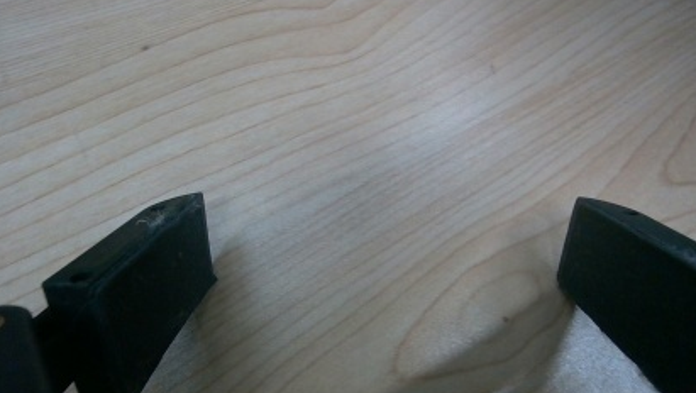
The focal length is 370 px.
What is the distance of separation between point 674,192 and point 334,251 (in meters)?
0.101

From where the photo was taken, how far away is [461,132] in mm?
115

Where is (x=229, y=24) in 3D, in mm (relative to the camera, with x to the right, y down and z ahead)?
(-44, -64, 136)

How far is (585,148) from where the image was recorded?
11.3 centimetres

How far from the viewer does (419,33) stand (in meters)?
0.134

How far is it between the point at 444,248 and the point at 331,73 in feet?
0.229

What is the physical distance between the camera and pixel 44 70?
127mm

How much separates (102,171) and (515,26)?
149 mm

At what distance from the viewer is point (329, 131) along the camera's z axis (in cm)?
11.6

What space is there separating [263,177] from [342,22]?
2.71 inches

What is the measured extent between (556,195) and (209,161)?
0.103 m

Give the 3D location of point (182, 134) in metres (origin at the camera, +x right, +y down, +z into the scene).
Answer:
(-0.052, -0.019, 0.115)

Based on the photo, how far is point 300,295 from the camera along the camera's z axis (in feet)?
0.309

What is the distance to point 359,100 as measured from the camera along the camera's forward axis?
12.1 cm

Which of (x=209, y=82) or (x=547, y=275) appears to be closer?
(x=547, y=275)

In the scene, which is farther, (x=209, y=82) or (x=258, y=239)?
(x=209, y=82)

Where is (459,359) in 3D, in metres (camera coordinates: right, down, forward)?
(0.027, 0.039, 0.087)

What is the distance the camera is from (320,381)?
3.38 inches

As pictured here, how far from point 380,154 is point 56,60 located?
0.119m

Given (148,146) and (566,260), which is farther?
(148,146)

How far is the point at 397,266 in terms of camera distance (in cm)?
9.7
